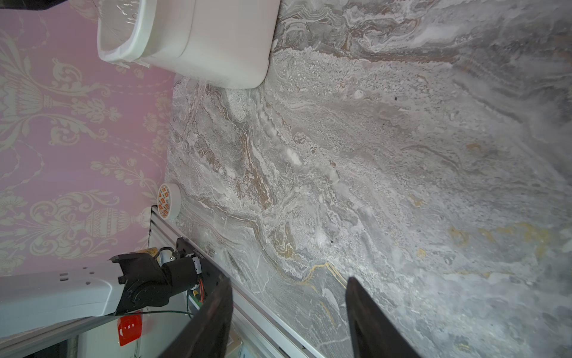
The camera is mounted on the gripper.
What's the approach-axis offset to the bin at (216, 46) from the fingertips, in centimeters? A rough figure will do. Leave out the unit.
23
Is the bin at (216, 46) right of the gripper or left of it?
left
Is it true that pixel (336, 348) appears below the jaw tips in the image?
yes
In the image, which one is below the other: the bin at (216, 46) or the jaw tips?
the jaw tips
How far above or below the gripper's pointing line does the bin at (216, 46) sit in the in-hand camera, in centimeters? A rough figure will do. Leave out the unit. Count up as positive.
11
